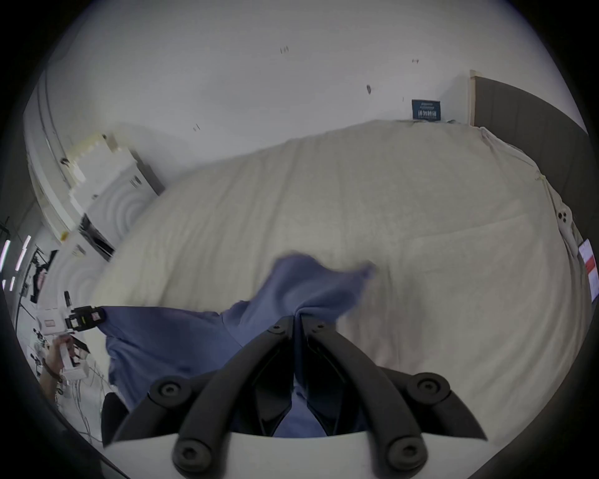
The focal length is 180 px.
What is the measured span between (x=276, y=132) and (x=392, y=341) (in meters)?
1.00

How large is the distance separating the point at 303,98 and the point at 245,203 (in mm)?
658

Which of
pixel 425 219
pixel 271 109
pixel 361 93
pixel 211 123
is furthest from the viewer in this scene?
pixel 211 123

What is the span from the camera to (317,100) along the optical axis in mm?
692

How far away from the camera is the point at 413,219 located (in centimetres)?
27.0

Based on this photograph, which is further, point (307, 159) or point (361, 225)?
point (307, 159)

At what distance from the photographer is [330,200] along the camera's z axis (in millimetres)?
366

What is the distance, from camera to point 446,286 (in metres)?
0.18

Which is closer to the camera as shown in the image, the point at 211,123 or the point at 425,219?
the point at 425,219

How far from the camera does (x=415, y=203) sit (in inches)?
11.43

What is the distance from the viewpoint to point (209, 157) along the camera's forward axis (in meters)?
0.98

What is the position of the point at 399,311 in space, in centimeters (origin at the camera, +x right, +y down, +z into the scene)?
(12.7, 9.1, 19.2)

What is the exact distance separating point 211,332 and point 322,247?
0.22m

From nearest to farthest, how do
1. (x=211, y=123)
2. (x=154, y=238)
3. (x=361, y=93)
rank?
(x=154, y=238)
(x=361, y=93)
(x=211, y=123)

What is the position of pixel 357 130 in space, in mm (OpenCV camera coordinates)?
(247, -473, 646)

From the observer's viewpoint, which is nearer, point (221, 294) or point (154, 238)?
point (221, 294)

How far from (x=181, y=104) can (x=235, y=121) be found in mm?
401

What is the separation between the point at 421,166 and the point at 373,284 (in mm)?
346

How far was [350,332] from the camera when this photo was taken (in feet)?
0.65

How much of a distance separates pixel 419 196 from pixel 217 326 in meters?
0.43

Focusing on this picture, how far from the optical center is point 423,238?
241 millimetres

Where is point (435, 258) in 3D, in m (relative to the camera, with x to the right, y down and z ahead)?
(0.203, 0.028, 0.214)

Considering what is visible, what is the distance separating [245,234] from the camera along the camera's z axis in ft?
1.24
